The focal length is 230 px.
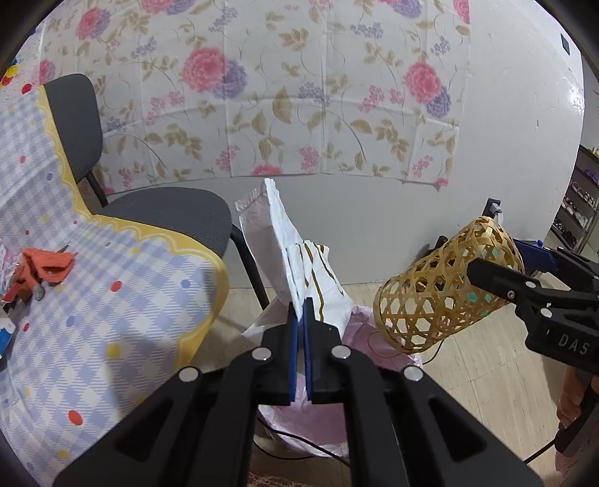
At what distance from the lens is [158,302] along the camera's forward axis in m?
0.183

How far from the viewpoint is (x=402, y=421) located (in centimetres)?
5.3

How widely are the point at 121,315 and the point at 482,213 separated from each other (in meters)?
0.979

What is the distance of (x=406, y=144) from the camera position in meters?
0.490

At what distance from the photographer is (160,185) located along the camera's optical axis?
0.517 meters

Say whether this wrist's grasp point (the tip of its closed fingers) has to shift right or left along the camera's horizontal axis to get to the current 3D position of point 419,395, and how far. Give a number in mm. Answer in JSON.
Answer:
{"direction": "right", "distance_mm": 37}

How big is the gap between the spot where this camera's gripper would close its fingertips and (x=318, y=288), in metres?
0.024

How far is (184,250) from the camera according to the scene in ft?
0.753

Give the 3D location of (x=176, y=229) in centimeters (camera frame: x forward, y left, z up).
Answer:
(25.5, 15.1, 2.9)

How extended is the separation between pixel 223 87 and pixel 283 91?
13.1cm

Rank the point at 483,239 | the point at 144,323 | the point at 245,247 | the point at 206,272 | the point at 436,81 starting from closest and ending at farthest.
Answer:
the point at 483,239, the point at 144,323, the point at 206,272, the point at 245,247, the point at 436,81

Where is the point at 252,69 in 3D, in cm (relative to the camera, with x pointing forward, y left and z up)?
(36.3, 9.8, 38.5)

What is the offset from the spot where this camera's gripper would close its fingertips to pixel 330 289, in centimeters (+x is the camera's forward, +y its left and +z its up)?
(2.8, -2.2, 0.9)

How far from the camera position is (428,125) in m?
0.453

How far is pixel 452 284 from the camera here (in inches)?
5.47

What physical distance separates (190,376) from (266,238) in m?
0.078

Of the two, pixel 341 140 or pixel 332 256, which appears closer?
pixel 341 140

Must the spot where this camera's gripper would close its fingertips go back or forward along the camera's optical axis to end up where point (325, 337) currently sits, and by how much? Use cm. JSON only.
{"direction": "back", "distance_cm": 4.0}

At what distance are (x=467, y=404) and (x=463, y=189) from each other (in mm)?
670

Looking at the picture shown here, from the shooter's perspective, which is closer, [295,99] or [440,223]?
[295,99]

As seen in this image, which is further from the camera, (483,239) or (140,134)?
(140,134)

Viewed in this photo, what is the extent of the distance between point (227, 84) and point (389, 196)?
497 millimetres

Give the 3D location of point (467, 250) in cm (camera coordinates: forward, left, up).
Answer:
(12.9, -11.6, 0.2)

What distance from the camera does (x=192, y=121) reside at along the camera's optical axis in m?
0.424

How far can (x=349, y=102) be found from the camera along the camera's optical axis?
42.6cm

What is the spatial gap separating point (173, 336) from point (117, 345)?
0.187 feet

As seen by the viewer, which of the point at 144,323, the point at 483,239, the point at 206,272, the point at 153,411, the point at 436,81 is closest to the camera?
the point at 153,411
